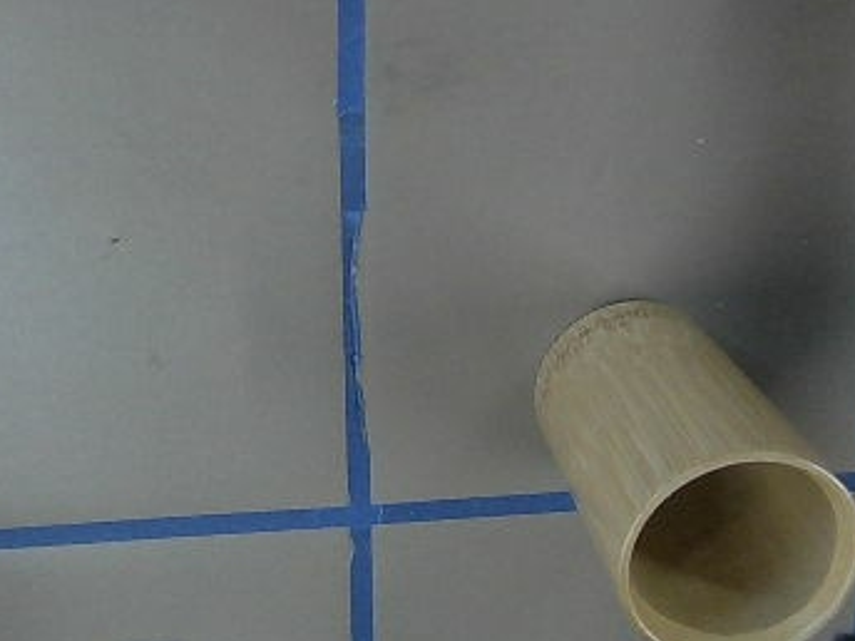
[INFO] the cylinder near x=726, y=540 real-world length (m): 0.146
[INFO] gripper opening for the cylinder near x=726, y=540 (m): 0.078
